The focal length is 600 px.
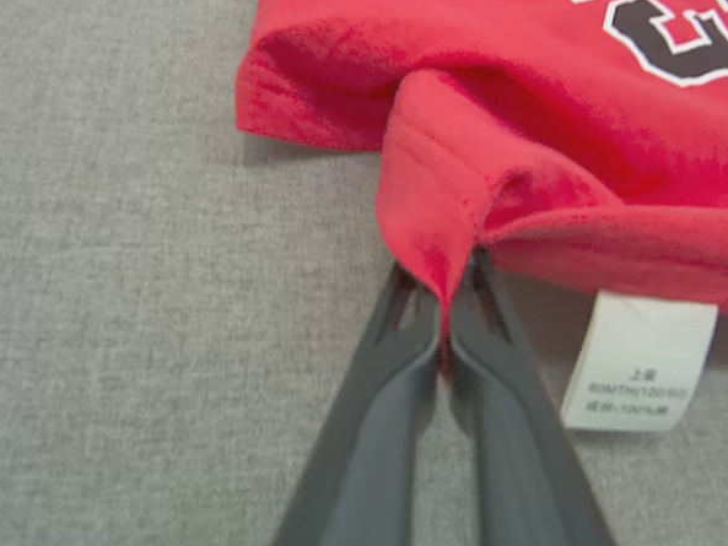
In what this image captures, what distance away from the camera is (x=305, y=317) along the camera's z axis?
143 mm

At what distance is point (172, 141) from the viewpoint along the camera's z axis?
0.17 m

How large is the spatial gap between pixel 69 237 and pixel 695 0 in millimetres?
224

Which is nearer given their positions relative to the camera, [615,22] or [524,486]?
[524,486]

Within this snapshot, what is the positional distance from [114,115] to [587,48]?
0.485ft

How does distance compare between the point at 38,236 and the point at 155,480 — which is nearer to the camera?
the point at 155,480

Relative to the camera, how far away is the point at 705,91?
0.19 meters

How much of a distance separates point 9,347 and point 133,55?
4.03 inches

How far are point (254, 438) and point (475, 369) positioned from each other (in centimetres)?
6.5

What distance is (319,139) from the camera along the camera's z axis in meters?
0.17

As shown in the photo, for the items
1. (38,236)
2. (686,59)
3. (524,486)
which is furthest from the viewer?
(686,59)

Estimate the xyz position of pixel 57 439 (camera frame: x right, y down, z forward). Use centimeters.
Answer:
(-5.9, 3.2, 12.3)

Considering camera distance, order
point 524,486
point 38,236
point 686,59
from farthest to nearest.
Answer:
1. point 686,59
2. point 38,236
3. point 524,486

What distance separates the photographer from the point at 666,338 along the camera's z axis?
0.386 feet

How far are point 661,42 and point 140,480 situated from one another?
201 millimetres

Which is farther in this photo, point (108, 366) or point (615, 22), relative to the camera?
point (615, 22)

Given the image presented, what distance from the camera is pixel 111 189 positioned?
15.8cm

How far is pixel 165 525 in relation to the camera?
0.12m

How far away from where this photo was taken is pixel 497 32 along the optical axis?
0.524 ft

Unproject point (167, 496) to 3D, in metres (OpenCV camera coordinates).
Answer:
(-0.037, 0.042, 0.120)

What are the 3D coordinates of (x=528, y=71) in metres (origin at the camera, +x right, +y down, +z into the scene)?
(0.043, -0.052, 0.149)

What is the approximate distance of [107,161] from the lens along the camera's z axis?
0.16 metres

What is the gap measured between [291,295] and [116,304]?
3.8 centimetres
